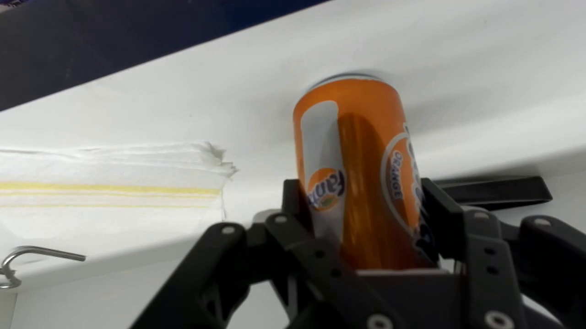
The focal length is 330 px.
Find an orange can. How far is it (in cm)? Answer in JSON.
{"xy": [361, 146], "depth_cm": 14.0}
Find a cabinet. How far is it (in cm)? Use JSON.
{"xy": [485, 68], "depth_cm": 17.0}
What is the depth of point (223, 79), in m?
0.148
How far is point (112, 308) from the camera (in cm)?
44.3
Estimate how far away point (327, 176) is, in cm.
14.2
